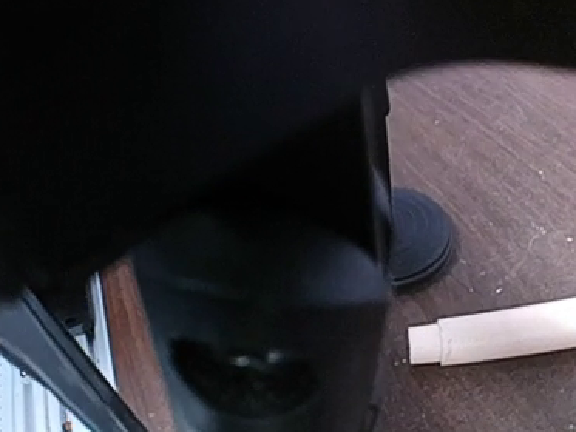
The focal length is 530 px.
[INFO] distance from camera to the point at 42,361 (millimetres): 94
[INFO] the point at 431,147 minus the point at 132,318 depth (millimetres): 103
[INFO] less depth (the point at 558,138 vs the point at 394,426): point at 394,426
